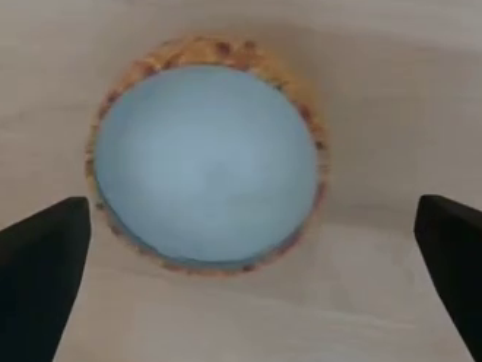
### Should the jaws be shifted right to match up with the small orange-rimmed candle?
[1] Yes
[2] No
2

### What's the z-distance of the small orange-rimmed candle from the camera?
[1] 17.8 centimetres
[2] 27.7 centimetres
[3] 11.5 centimetres
[4] 7.4 centimetres
3

### wrist camera vertical offset from the gripper's centerline to the small orange-rimmed candle
Up 0.9 centimetres

